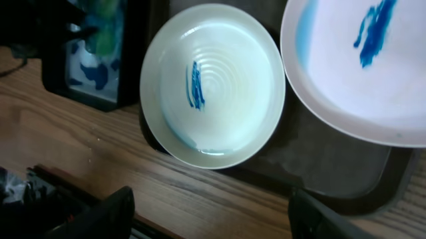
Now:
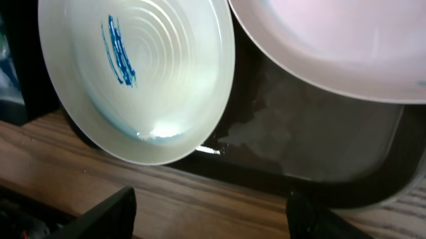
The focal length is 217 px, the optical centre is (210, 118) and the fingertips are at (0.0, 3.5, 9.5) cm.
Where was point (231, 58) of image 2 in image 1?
[279, 103]
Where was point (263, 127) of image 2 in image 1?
[294, 152]
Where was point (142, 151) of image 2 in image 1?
[196, 158]
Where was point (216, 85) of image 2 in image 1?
[264, 119]
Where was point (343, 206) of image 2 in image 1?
[344, 213]
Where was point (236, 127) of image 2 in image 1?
[274, 150]
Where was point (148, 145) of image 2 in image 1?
[202, 153]
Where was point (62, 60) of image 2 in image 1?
[151, 86]
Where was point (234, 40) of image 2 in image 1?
[285, 92]
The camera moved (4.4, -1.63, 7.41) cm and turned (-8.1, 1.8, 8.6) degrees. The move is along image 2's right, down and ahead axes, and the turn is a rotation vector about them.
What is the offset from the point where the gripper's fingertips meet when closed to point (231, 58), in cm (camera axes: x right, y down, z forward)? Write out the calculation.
Same point in image 1: (279, 103)
Lens distortion: small
Without the rotation = (279, 103) rotated by (8.1, -1.8, -8.6) degrees = (268, 62)
Shift in x = 268 - 231 = 37 px
Pixels from centre = 268 - 210 = 58 px
Depth = (focal length * move right - pixels from centre * move ahead) / shift = (217 * 4.4 - 58 * 7.41) / 37 = (954.8 - 429.78) / 37 = 525.02 / 37 = 14.2 cm
Right of the camera = (x - centre x) * depth / focal length = (231 - 210) * 14.2 / 217 = 1.4 cm
Down from the camera = (y - centre y) * depth / focal length = (58 - 118) * 14.2 / 217 = -3.9 cm
Offset = (right, down, depth) - fingertips = (1.4, -3.9, 14.2) - (0.0, 3.5, 9.5) = (1.4, -7.4, 4.7) cm
Would the fingertips close on that exact spot? no
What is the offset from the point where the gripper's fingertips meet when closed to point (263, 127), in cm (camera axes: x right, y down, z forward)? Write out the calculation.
Same point in image 1: (294, 152)
Lens distortion: small
Without the rotation = (294, 152) rotated by (8.1, -1.8, -8.6) degrees = (287, 109)
Shift in x = 287 - 263 = 24 px
Pixels from centre = 287 - 210 = 77 px
Depth = (focal length * move right - pixels from centre * move ahead) / shift = (217 * 4.4 - 77 * 7.41) / 24 = (954.8 - 570.57) / 24 = 384.23 / 24 = 16.0 cm
Right of the camera = (x - centre x) * depth / focal length = (263 - 210) * 16.0 / 217 = 3.9 cm
Down from the camera = (y - centre y) * depth / focal length = (127 - 118) * 16.0 / 217 = 0.7 cm
Offset = (right, down, depth) - fingertips = (3.9, 0.7, 16.0) - (0.0, 3.5, 9.5) = (3.9, -2.8, 6.5) cm
Would the fingertips close on that exact spot? no
